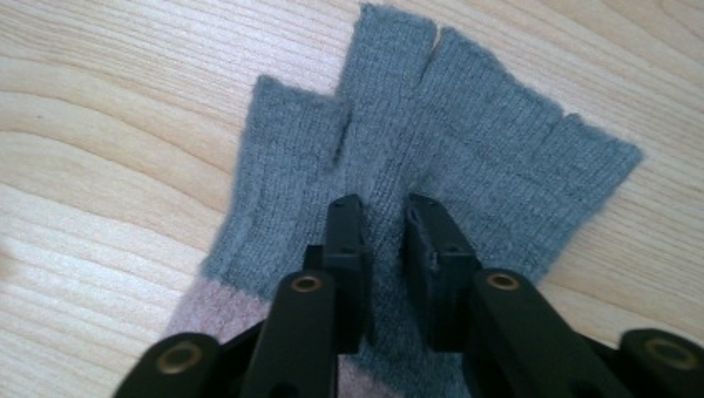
What's the range from the camera to the point at (518,236)?
approximately 4.0 inches
The point at (653,223) is how far from the camera?
approximately 4.8 inches
Give me the depth of the point at (88,330).
approximately 4.5 inches
Let me know the depth of the point at (618,315).
approximately 4.7 inches
